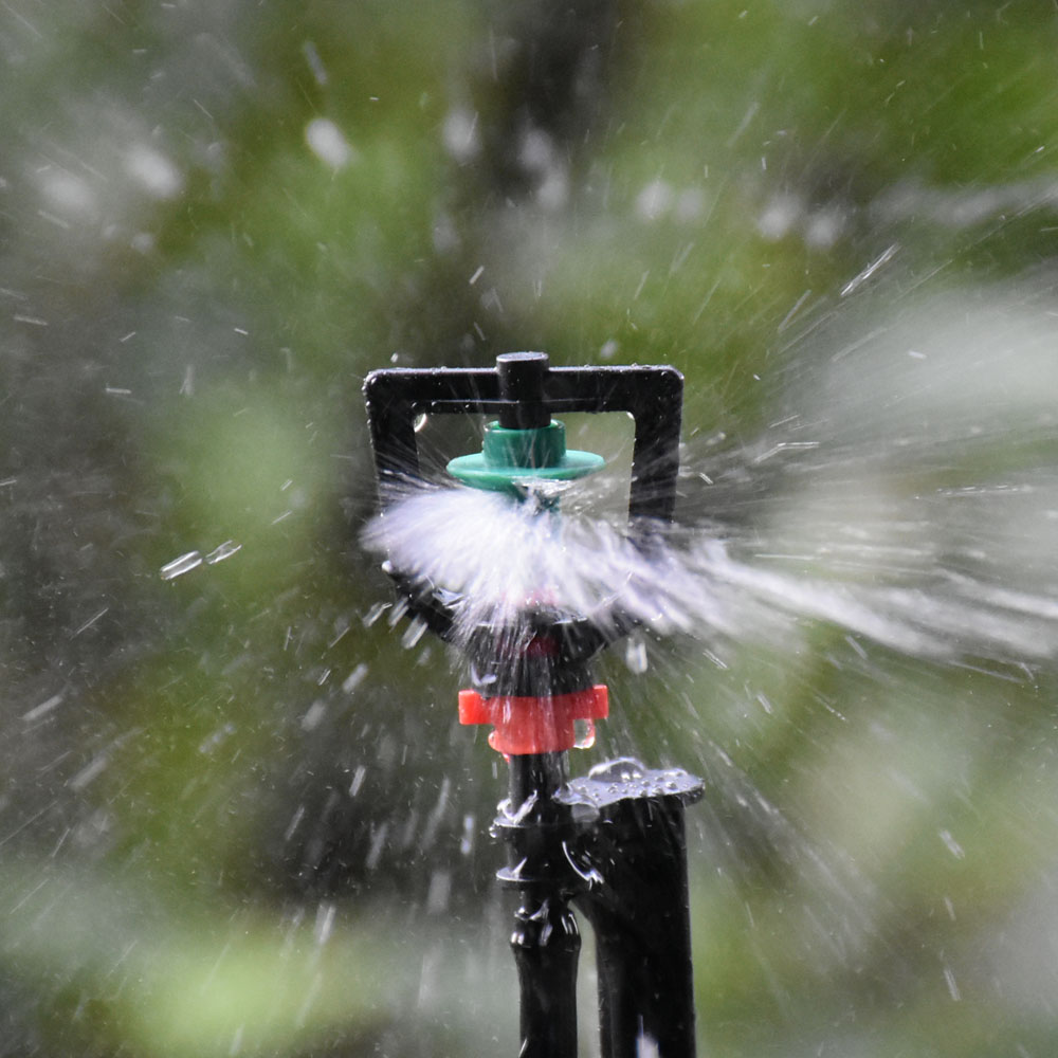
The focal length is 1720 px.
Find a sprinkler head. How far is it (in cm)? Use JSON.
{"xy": [526, 467], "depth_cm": 18.0}
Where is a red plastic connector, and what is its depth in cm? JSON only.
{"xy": [534, 718], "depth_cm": 18.5}
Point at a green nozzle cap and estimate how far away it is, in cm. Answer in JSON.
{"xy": [523, 459], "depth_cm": 18.0}
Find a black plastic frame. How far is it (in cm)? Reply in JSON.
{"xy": [554, 398], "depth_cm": 18.1}
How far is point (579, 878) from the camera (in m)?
0.188
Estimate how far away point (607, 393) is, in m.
0.181
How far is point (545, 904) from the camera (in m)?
0.185
